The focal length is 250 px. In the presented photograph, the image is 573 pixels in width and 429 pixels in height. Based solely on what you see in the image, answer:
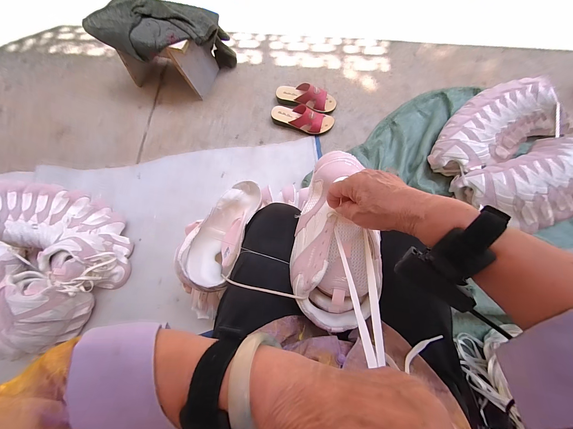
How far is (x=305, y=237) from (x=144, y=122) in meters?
0.933

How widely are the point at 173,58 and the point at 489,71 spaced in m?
1.200

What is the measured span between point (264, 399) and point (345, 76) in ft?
3.697

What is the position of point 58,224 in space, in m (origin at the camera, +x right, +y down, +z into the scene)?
(-0.673, 0.031, 0.727)

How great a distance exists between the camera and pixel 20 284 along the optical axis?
605mm

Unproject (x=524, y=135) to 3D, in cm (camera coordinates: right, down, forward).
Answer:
(80.7, -26.9, 83.5)

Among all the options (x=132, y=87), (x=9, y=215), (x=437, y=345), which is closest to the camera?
(x=437, y=345)

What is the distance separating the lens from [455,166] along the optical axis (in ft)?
2.560

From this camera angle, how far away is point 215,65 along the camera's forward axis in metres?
1.009

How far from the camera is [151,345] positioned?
0.172m

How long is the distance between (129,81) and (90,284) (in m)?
0.829

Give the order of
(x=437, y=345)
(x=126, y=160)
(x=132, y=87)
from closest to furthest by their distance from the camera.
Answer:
(x=437, y=345) < (x=126, y=160) < (x=132, y=87)

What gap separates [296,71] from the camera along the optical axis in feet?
3.329

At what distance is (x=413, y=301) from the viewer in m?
0.341

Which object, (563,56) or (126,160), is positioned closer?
(126,160)

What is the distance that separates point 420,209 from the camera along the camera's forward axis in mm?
226

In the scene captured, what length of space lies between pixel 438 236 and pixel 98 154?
1152 mm

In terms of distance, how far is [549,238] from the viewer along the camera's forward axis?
0.756 m

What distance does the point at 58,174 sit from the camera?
2.798ft

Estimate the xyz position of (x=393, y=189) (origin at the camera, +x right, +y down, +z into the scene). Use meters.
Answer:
(0.109, -0.026, 0.250)

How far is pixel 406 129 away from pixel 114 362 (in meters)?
1.008

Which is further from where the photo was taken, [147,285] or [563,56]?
[563,56]

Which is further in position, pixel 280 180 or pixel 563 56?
pixel 563 56
